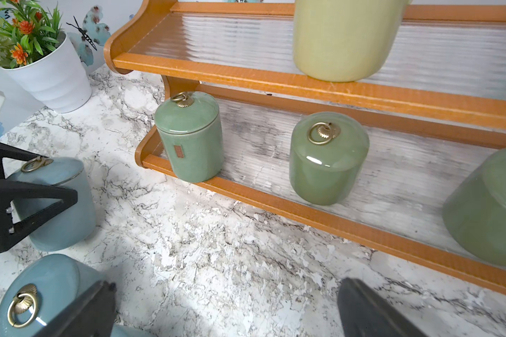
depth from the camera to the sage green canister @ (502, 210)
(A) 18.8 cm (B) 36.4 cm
A

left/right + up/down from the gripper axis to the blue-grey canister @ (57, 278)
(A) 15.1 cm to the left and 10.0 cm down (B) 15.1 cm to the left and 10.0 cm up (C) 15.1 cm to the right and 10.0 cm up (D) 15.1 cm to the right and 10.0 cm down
A

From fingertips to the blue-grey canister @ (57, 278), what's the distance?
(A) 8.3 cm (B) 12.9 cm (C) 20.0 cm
C

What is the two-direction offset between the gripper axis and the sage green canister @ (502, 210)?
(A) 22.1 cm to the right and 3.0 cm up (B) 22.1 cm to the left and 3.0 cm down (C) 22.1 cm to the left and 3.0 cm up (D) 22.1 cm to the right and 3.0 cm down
D

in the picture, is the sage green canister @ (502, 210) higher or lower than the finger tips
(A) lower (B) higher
B

